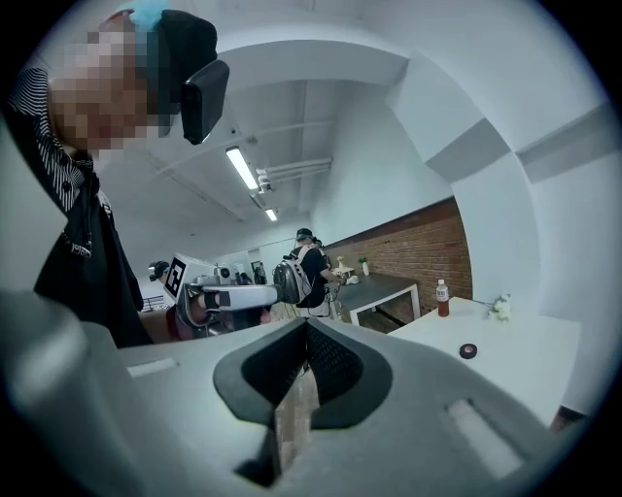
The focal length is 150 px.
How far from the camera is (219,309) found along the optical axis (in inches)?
6.49

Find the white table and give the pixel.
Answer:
(529, 375)

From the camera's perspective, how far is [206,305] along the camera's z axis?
16.8cm

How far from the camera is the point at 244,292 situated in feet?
0.550

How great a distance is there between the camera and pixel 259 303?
16.8 centimetres

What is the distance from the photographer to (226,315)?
0.593ft

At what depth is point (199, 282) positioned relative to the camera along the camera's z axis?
0.179 m

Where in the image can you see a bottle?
[443, 297]
